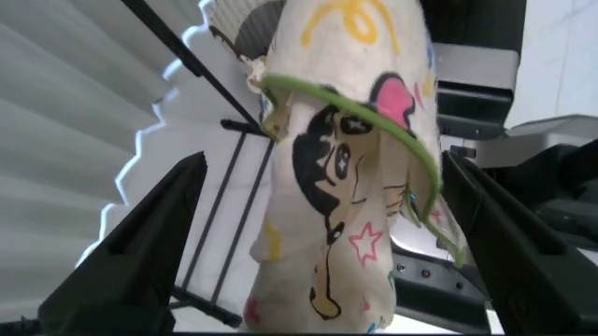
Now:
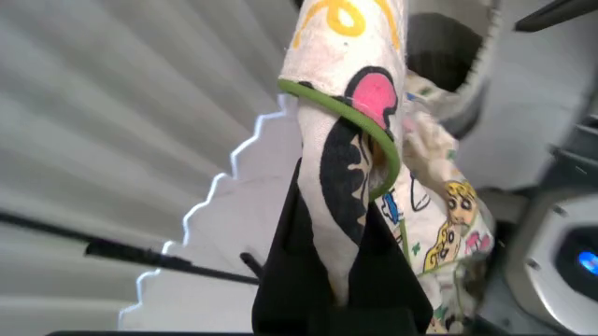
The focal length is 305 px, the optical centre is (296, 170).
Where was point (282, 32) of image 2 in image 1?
[136, 37]
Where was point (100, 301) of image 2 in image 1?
out of view
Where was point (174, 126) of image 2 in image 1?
[27, 167]
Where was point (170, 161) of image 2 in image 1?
[35, 208]
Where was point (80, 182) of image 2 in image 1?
out of view
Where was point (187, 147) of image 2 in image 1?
[54, 187]
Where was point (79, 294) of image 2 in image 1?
out of view
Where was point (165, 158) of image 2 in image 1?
[27, 206]
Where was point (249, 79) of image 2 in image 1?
[110, 95]
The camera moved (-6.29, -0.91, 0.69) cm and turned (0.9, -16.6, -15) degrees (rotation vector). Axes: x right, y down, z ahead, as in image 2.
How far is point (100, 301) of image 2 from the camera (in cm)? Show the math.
In image 1: out of view, so can't triangulate
Depth ≈ 135.1 cm
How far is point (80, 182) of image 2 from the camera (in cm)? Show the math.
In image 1: out of view, so can't triangulate
Depth ≈ 111.5 cm
